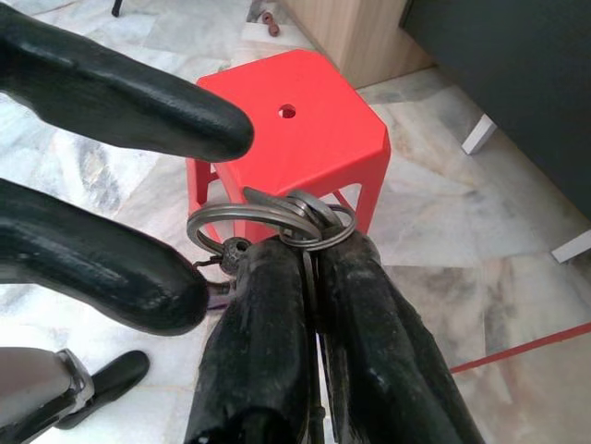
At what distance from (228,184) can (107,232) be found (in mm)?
481

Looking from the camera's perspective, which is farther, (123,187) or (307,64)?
(123,187)

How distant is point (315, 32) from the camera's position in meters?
1.23

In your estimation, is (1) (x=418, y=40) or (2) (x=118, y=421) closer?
(2) (x=118, y=421)

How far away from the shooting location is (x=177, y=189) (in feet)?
3.29

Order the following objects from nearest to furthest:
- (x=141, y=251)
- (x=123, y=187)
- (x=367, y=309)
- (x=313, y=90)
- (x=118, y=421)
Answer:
(x=367, y=309), (x=141, y=251), (x=313, y=90), (x=118, y=421), (x=123, y=187)

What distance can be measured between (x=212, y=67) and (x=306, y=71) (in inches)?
28.02

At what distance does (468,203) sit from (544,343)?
0.89 m

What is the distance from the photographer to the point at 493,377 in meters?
0.29

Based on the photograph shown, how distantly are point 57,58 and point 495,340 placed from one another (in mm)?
1008

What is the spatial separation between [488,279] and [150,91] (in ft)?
3.36

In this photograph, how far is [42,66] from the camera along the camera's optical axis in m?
0.09

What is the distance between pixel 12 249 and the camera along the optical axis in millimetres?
74

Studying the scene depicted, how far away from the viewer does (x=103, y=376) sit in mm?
706

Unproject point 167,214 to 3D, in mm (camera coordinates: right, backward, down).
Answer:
(-329, -962, -3)

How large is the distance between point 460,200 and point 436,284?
0.912ft

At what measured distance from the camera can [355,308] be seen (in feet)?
0.20

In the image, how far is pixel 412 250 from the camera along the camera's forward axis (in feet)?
3.18

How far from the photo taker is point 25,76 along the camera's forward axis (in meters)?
0.10

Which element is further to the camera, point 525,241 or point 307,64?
point 525,241

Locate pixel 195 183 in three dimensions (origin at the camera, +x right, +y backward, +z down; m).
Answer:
(-0.207, -0.773, -0.066)

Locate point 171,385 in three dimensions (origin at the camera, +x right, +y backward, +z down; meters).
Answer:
(-0.252, -0.752, 0.349)

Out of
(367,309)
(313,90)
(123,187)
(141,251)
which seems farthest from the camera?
(123,187)
